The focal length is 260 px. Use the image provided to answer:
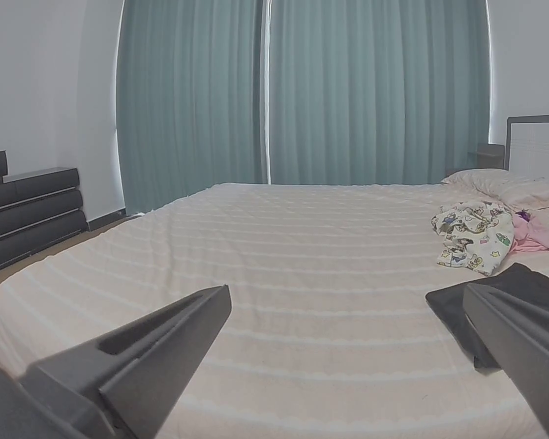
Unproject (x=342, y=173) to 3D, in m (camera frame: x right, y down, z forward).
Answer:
(0.513, -0.344, 1.883)

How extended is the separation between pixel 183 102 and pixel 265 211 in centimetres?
149.2

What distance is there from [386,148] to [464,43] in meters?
1.075

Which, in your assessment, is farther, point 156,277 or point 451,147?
point 451,147

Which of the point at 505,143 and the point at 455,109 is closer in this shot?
the point at 505,143

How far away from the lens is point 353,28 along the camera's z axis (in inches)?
58.09

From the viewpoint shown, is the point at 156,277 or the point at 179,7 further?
the point at 179,7

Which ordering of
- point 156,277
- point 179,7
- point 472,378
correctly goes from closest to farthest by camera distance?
point 472,378
point 156,277
point 179,7

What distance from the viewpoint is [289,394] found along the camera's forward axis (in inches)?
13.40

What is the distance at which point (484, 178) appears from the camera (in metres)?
1.055

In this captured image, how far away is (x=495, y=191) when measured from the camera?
35.13 inches

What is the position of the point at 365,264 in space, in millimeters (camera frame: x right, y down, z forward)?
(234, 125, 654)

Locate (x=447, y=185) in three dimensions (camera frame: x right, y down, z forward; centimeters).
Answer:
(104.2, -17.5, 130.5)

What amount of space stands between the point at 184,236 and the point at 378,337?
2.344ft

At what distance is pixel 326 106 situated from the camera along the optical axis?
5.717ft

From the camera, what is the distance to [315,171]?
76.29 inches

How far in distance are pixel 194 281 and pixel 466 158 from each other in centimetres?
203.6

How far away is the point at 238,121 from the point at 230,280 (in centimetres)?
161.1

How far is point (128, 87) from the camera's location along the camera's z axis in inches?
83.94

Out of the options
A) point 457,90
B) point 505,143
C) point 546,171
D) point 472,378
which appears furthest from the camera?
point 457,90

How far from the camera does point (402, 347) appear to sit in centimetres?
37.8

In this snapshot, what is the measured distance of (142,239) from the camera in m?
0.887

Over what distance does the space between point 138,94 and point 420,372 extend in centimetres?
268.9
